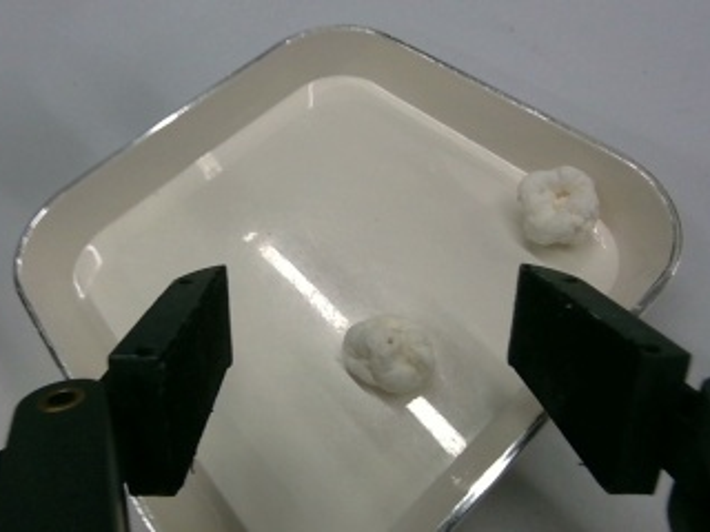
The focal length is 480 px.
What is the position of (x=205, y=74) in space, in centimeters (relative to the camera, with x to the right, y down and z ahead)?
(-6.6, -8.5, 20.9)

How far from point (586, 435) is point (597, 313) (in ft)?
0.063

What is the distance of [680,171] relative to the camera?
0.154m

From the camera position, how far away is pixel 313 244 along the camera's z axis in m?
0.153

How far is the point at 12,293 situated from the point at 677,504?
18.7cm

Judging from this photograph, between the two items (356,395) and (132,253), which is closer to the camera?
(356,395)

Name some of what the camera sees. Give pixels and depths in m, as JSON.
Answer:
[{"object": "loose ball", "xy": [391, 353], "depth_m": 0.118}]

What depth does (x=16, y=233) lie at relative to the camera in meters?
0.173

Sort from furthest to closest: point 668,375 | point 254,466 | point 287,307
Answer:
point 287,307, point 254,466, point 668,375

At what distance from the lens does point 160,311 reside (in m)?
0.074

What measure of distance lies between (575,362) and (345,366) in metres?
0.065

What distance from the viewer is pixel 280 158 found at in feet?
0.573

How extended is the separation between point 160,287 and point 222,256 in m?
0.022

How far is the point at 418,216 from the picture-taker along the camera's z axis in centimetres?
15.3

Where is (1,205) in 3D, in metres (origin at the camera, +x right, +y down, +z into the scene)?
(-0.140, -0.024, 0.183)

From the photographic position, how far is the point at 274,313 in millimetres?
141

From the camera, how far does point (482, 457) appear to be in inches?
4.23

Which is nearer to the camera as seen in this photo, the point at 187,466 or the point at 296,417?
the point at 187,466
